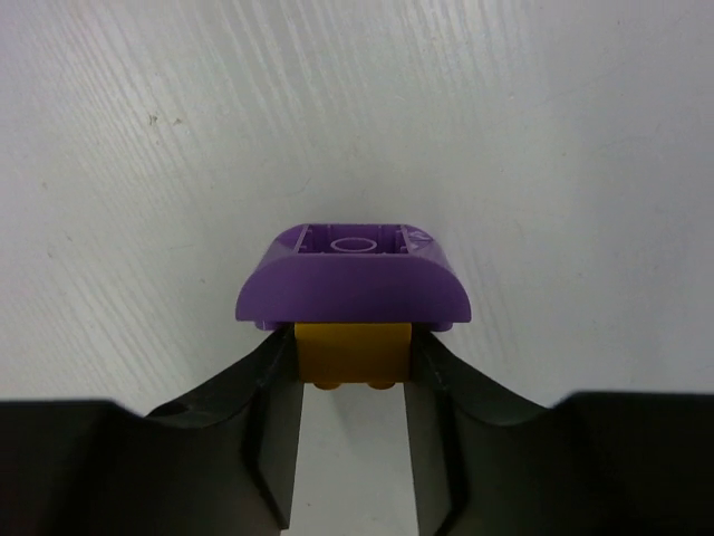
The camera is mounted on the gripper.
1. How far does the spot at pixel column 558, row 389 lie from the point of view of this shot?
It's about 15.8 cm away.
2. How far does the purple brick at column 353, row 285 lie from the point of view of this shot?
It's about 11.0 cm away.
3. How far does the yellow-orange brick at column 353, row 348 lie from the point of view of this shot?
It's about 11.9 cm away.
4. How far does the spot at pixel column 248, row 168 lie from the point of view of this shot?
It's about 13.4 cm away.
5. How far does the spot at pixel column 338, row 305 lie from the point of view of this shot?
It's about 11.1 cm away.
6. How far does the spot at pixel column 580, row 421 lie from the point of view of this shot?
It's about 3.8 cm away.
